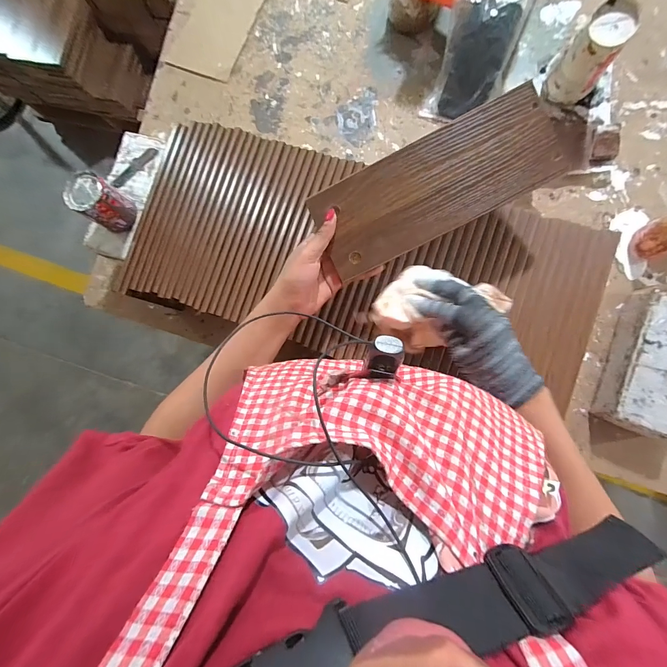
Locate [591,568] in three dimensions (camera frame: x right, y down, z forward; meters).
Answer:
(0.146, 0.133, 0.180)

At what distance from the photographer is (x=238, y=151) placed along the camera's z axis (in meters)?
0.52

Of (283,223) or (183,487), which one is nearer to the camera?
(183,487)

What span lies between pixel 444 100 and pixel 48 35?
83.48 inches

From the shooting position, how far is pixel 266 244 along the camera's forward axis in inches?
19.87

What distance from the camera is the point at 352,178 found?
1.287 ft

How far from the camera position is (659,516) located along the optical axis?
4.292 ft

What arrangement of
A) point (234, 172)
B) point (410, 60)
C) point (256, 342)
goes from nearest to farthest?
1. point (256, 342)
2. point (234, 172)
3. point (410, 60)

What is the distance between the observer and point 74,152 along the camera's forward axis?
178.4 cm

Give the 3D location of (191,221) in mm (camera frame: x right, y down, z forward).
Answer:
(-231, -182, 519)

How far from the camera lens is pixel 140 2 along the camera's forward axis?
1.29m

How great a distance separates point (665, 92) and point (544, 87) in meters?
0.20

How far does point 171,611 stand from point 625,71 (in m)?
0.94

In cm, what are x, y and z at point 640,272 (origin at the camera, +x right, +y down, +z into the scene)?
(51.4, -10.2, 53.5)

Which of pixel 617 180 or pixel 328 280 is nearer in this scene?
pixel 328 280

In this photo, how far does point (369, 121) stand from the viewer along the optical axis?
623 mm

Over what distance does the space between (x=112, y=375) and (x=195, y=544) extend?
179.9 centimetres

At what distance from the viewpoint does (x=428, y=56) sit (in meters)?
0.62

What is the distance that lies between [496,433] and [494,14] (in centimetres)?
65.9

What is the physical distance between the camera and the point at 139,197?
1.795 ft

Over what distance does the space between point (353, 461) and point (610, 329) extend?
576 mm

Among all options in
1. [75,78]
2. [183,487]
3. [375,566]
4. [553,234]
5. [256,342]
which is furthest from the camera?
[75,78]

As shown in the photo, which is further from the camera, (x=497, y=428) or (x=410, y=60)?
(x=410, y=60)
